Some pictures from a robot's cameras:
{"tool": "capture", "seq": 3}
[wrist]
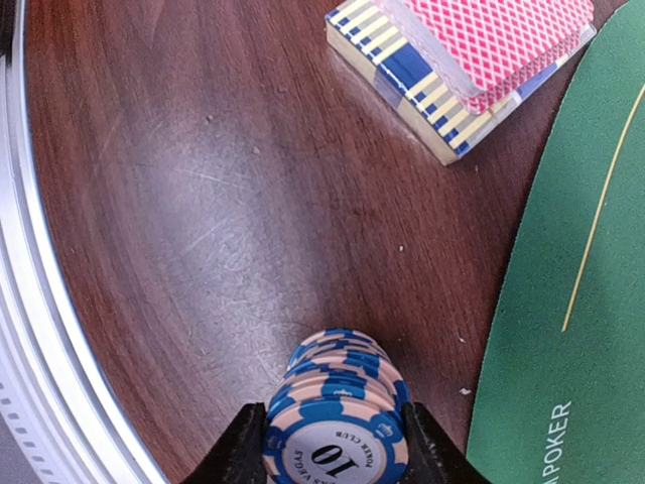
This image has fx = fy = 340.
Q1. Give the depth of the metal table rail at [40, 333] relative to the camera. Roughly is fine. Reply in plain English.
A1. That's 132 mm.

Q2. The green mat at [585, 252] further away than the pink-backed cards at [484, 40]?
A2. yes

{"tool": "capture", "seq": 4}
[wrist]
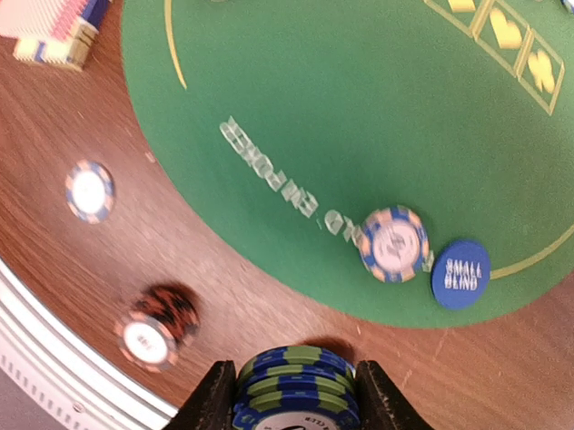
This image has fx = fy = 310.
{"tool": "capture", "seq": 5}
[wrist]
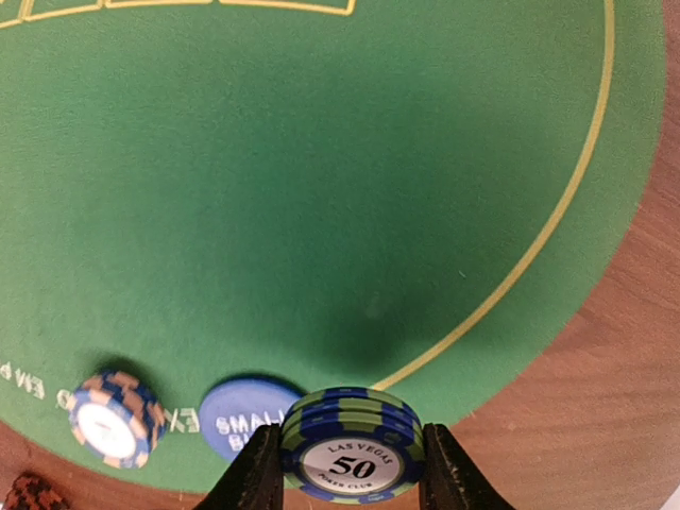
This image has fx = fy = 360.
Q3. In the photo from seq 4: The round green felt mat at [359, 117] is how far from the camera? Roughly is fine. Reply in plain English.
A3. Its depth is about 173 mm.

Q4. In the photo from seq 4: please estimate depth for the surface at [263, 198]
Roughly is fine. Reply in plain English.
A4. Roughly 179 mm from the viewpoint.

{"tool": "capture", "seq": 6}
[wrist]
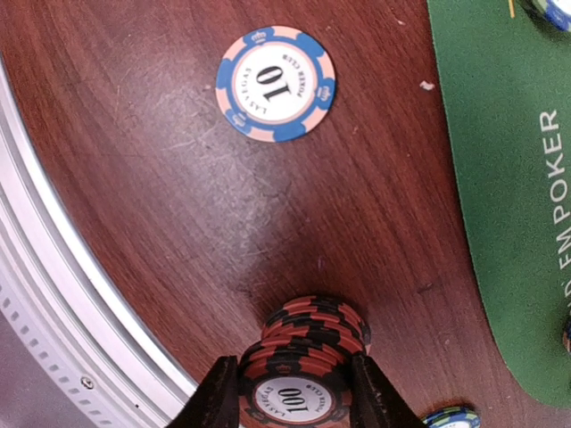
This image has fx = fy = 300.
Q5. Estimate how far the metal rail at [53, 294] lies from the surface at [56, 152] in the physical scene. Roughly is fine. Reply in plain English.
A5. My estimate is 80 mm.

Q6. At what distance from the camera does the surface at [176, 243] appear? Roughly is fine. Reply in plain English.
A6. Roughly 114 mm.

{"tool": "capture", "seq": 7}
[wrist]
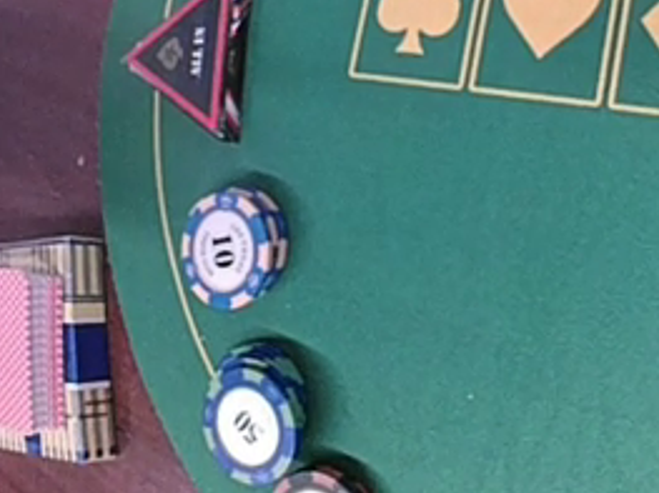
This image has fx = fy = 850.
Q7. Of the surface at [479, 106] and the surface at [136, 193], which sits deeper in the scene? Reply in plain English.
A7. The surface at [136, 193].

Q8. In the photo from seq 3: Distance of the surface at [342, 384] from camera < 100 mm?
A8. yes

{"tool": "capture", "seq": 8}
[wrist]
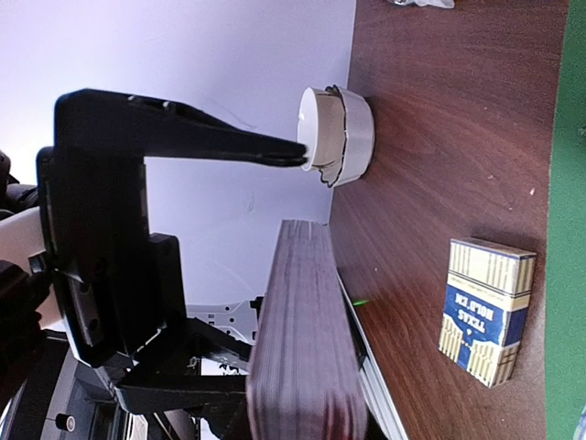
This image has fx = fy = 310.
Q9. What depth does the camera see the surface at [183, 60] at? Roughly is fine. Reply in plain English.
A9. Close to 446 mm.

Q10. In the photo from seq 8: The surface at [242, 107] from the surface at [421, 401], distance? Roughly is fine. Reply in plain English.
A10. About 501 mm, straight-line.

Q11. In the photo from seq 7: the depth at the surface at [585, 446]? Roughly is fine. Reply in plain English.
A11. 236 mm, roughly.

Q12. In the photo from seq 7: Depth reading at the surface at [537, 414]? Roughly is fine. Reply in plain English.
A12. About 244 mm from the camera.

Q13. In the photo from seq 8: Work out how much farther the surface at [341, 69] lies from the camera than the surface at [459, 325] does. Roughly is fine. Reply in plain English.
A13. Around 293 mm deeper.

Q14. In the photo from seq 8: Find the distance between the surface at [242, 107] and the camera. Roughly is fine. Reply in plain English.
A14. Its depth is about 508 mm.

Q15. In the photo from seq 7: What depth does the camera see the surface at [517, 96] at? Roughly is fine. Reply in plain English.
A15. Roughly 249 mm.

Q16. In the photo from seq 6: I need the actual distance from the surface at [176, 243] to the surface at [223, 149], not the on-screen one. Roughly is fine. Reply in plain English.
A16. About 42 mm apart.

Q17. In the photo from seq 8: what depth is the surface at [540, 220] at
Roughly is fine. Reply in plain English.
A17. 145 mm, roughly.

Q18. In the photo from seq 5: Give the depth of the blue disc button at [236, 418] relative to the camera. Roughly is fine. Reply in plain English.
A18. Around 122 mm.

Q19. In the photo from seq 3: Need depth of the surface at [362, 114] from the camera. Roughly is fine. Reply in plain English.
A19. About 118 mm from the camera.

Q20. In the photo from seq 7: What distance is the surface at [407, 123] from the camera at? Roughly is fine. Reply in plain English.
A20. Approximately 270 mm.

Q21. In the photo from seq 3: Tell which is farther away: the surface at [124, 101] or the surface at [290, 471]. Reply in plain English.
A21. The surface at [124, 101] is further.

